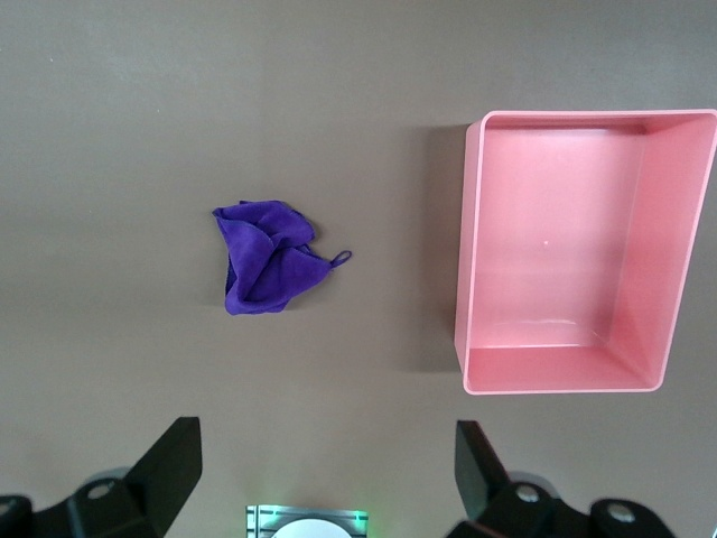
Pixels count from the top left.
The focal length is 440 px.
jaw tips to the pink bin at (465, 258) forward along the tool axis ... 36 centimetres
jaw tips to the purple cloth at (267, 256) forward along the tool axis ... 35 centimetres
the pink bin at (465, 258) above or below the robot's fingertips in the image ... above
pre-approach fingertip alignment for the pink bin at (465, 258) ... 14 centimetres right and 3 centimetres up
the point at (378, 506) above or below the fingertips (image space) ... below
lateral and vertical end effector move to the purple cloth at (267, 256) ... 10 centimetres left and 4 centimetres up
